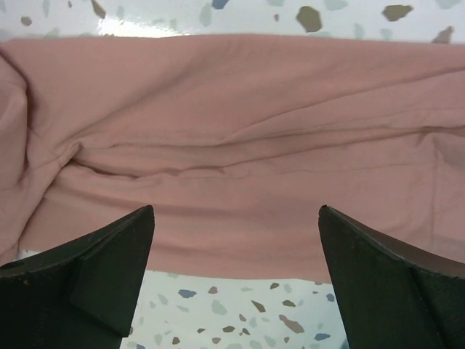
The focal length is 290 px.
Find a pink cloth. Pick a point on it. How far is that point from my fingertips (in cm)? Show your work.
Where the fingertips would meet: at (235, 213), depth ~ 14.9 cm
Pink cloth: at (236, 134), depth ~ 25.0 cm
Forward = object depth - fingertip depth = 25.0 - 14.9 = 10.1 cm
Right of the fingertips ~ 0.0 cm
Down from the fingertips ~ -5.7 cm
Straight-line distance = sqrt(forward**2 + right**2 + down**2) = sqrt(10.1**2 + 0.0**2 + (-5.7)**2) = 11.6 cm
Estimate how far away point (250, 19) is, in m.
0.223
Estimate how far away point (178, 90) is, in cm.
24.7
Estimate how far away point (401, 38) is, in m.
0.211
